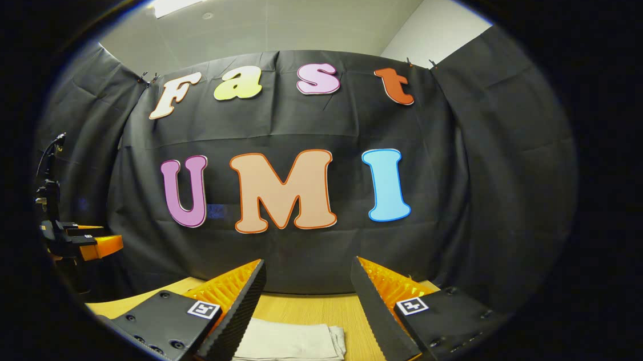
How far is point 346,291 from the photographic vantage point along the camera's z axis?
59.9cm

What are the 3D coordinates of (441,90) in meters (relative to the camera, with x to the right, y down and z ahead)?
(0.766, -0.639, 0.842)

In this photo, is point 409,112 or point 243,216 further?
point 409,112

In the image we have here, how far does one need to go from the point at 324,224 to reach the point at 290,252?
6.91 inches

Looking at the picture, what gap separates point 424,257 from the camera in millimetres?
628

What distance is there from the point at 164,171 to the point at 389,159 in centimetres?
95.4

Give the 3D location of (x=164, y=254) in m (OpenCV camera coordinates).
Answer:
(-0.734, 0.401, 0.561)

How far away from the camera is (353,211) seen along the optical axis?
0.656 metres

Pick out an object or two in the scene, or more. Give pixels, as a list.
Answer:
- trousers (292, 348)
- black cloth wall (483, 174)

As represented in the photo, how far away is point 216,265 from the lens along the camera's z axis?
1.964 ft

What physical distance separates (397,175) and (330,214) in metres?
0.315

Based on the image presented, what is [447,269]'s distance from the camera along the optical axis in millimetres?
636

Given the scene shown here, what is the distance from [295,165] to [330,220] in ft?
0.861

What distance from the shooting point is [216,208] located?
612 millimetres

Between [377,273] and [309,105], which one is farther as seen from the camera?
[309,105]

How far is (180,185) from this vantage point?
1.937ft

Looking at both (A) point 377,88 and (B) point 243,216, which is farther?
(A) point 377,88

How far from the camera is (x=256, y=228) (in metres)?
0.615
